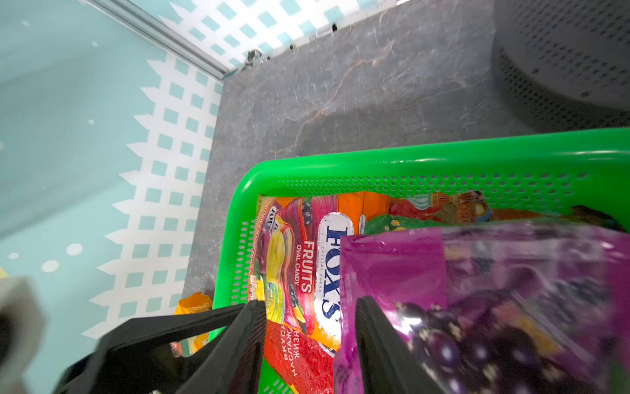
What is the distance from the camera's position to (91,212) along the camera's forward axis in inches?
17.32

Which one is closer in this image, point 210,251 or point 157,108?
point 210,251

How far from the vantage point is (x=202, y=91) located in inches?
23.40

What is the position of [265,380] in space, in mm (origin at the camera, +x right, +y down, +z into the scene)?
(-52, 204, 256)

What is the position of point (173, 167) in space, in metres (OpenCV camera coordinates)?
(-0.343, -0.057, 0.550)

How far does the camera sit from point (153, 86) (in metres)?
0.507

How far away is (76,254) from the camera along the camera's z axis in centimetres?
42.6

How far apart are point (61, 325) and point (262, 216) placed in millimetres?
488

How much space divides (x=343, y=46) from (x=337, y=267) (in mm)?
319

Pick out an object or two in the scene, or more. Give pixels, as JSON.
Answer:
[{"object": "purple bag", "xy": [391, 266]}]

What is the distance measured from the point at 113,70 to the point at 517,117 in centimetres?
66.9

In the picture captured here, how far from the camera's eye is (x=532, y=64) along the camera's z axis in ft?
0.508

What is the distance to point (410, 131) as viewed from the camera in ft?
0.873

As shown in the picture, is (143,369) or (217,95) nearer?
(143,369)

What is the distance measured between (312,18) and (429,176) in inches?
14.74

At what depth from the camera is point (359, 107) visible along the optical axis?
1.034ft

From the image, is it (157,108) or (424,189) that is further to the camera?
(157,108)

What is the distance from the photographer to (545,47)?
15.2 cm
